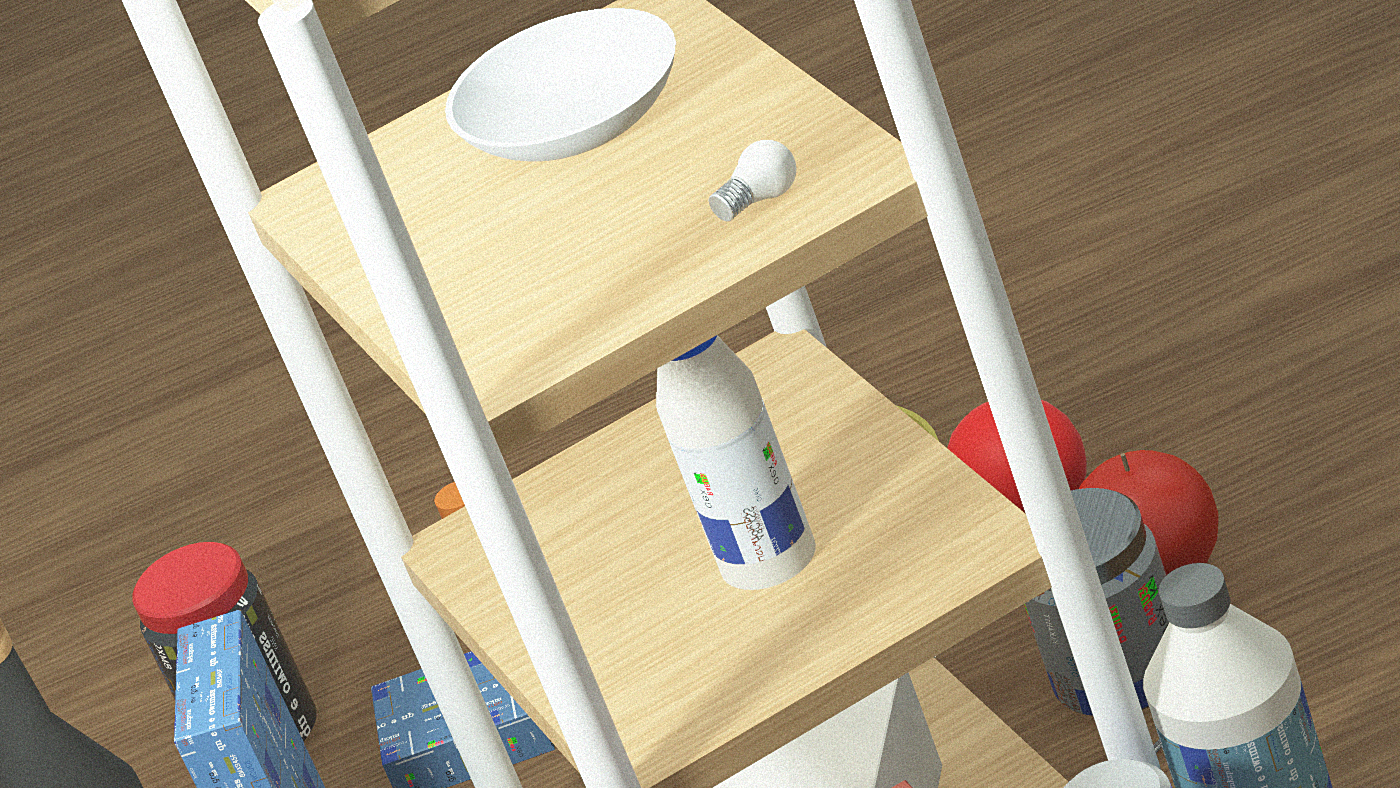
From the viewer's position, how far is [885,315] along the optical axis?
8.000ft

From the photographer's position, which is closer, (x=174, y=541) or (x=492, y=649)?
(x=492, y=649)

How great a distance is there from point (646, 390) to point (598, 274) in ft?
2.321

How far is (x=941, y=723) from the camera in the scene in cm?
209.5

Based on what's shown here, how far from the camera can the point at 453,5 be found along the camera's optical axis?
291.7cm

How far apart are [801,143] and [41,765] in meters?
0.472

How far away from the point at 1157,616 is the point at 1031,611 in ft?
0.203

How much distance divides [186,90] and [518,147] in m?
0.157

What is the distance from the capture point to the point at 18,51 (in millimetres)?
3069

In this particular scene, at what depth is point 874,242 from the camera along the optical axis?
1.731m

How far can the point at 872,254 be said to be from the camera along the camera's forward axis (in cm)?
249.5

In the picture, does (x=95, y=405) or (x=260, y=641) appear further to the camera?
(x=95, y=405)

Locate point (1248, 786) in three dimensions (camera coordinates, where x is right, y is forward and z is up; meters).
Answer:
(0.250, 1.899, -0.179)

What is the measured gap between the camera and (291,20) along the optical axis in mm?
1562

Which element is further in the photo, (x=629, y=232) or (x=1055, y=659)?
(x=1055, y=659)

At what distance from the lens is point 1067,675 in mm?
2073

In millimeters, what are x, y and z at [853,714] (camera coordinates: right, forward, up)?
(74, 2003, -154)
